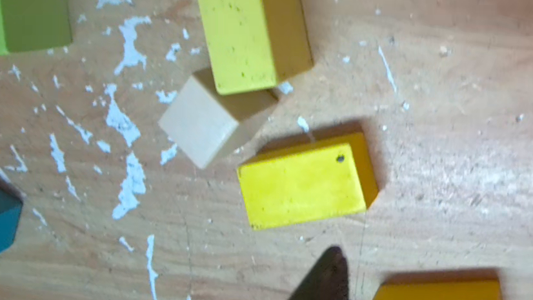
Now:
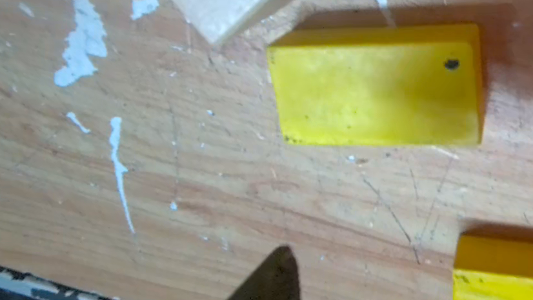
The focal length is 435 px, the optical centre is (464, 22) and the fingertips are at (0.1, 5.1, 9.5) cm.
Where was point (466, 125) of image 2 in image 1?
[356, 196]
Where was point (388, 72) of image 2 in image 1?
[305, 170]
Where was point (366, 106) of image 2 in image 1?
[296, 195]
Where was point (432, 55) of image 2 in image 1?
[328, 154]
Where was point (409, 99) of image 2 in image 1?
[320, 185]
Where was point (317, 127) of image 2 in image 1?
[269, 215]
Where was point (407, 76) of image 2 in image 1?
[316, 170]
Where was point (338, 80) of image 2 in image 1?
[278, 180]
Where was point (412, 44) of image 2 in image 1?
[318, 149]
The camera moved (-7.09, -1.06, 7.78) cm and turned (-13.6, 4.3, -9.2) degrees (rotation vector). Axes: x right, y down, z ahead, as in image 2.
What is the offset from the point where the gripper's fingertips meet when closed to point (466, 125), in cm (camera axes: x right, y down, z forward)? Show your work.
In image 1: (356, 196)
Lens distortion: small
Corrected for the turn = (356, 196) rotated by (13.6, -4.3, 9.2) degrees = (310, 67)
Shift in x = 310 - 466 = -156 px
Pixels from centre = 310 - 464 = -154 px
Depth = (focal length · move right - pixels from centre · move ahead) / shift = (435 · (-7.09) - (-154) · 7.78) / (-156) = (-3084.15 - (-1198.12)) / (-156) = -1886.03 / (-156) = 12.1 cm
Right of the camera ≈ 0.1 cm
Down from the camera ≈ 2.7 cm
From the fingertips = (right, down, depth) - fingertips = (0.1, 2.7, 12.1) - (0.1, 5.1, 9.5) = (0.0, -2.4, 2.6) cm
Between the fingers? no
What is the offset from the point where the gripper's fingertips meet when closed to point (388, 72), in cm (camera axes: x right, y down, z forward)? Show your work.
In image 1: (305, 170)
Lens distortion: small
Corrected for the turn = (305, 170) rotated by (13.6, -4.3, 9.2) degrees = (261, 36)
Shift in x = 261 - 388 = -127 px
Pixels from centre = 261 - 464 = -203 px
Depth = (focal length · move right - pixels from centre · move ahead) / shift = (435 · (-7.09) - (-203) · 7.78) / (-127) = (-3084.15 - (-1579.34)) / (-127) = -1504.81 / (-127) = 11.8 cm
Right of the camera = (x - centre x) · depth / focal length = (388 - 464) · 11.8 / 435 = -2.1 cm
Down from the camera = (y - centre y) · depth / focal length = (72 - 22) · 11.8 / 435 = 1.4 cm
From the fingertips = (right, down, depth) - fingertips = (-2.1, 1.4, 11.8) - (0.1, 5.1, 9.5) = (-2.2, -3.7, 2.3) cm
Between the fingers? no
